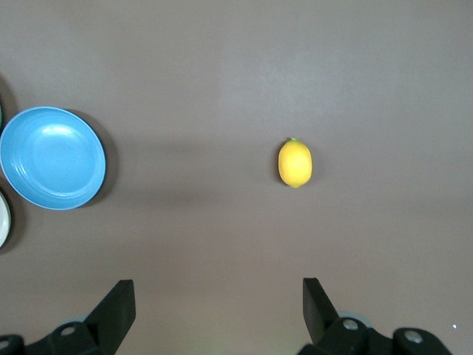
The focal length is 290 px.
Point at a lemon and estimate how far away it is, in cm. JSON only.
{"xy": [294, 154], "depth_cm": 50.5}
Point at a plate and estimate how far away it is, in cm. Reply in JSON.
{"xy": [52, 151], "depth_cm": 54.5}
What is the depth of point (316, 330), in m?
0.123
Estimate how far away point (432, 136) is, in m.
0.552
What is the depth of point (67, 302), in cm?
62.9
